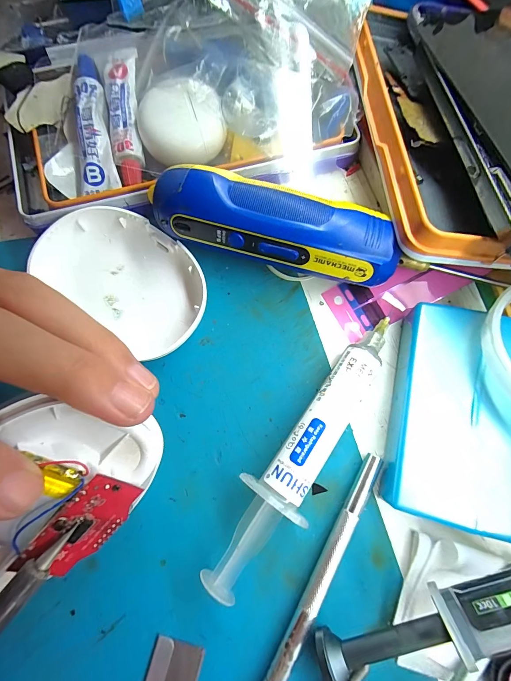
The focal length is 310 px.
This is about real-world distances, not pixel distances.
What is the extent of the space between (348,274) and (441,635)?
136 mm

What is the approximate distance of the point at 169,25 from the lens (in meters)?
0.18

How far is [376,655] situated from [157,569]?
0.285ft

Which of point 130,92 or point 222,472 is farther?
point 130,92

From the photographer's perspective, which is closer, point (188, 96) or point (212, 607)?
point (212, 607)

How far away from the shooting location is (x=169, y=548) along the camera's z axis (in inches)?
5.12

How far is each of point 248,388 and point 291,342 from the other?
1.24 inches

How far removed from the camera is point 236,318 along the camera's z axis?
0.16 meters

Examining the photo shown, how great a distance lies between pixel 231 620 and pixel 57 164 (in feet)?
0.75

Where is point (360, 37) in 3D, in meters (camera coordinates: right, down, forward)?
(0.056, -0.162, 0.166)

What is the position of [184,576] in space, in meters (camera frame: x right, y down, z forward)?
(-0.029, 0.097, 0.128)

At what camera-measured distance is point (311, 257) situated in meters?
0.14

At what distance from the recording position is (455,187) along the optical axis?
5.90 inches

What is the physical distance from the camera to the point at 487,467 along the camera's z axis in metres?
0.12

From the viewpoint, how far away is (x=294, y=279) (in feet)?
0.54

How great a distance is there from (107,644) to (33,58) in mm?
290

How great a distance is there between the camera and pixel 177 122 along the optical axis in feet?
0.53

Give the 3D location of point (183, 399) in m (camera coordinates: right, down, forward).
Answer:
(-0.034, 0.028, 0.146)

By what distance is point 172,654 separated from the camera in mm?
120

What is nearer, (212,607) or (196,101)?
(212,607)

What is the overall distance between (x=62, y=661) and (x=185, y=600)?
0.163 feet
